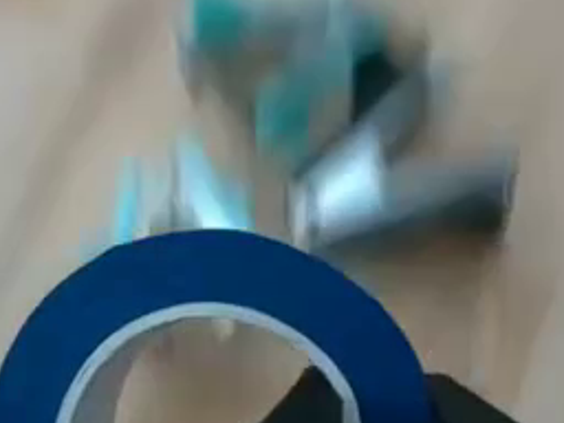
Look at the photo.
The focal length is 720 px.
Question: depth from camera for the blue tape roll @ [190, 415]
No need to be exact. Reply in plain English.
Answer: Close to 212 millimeters.

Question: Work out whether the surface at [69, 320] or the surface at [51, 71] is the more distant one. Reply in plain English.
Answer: The surface at [51, 71] is the more distant one.

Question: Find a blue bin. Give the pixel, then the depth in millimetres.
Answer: I don't see a blue bin.

